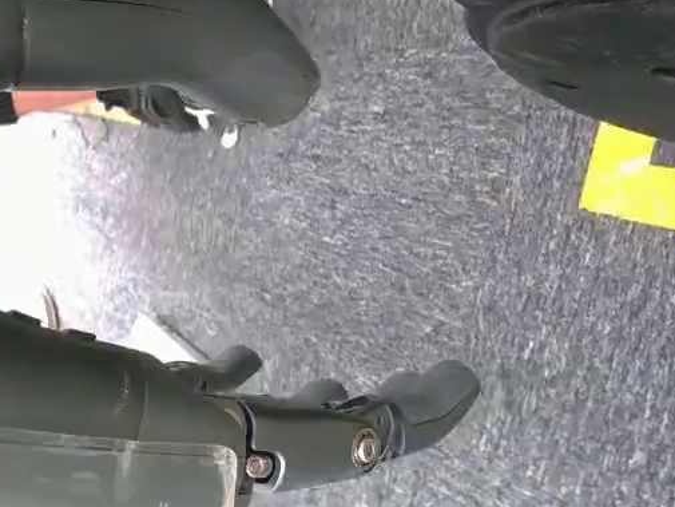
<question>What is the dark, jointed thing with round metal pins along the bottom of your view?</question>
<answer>A robotic finger</answer>
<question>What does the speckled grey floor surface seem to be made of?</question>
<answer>Carpet</answer>
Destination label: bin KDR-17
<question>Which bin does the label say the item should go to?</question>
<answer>KDR-17</answer>
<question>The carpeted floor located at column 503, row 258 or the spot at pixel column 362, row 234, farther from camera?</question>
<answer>the spot at pixel column 362, row 234</answer>
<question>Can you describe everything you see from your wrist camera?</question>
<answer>I see dark robotic fingers and hand parts around the edges of the view, with nothing held between them. Beyond them is a speckled grey carpeted floor with a bright yellow marking on the right. The left side is washed out by bright light, with a bit of orange and red above it.</answer>
